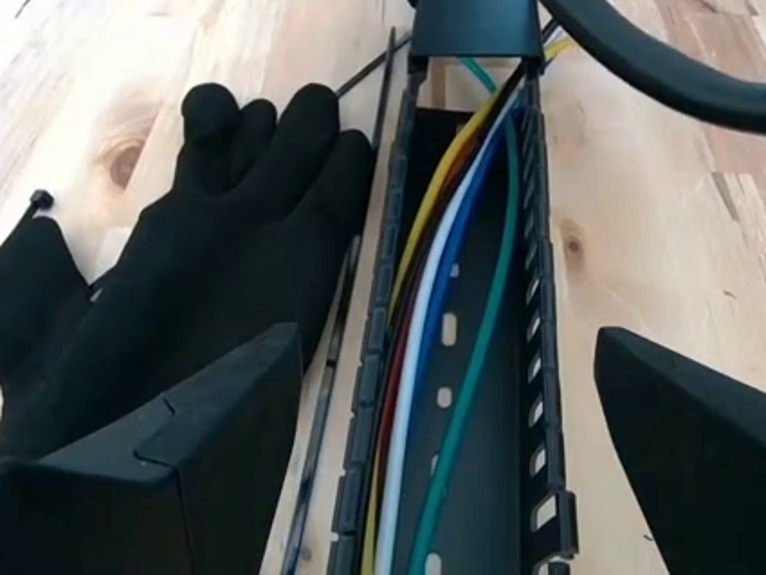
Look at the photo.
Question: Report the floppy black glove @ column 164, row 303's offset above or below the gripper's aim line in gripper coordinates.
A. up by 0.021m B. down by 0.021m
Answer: B

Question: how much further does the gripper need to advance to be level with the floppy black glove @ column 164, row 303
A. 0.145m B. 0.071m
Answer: B

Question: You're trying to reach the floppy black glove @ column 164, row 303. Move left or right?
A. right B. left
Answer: B

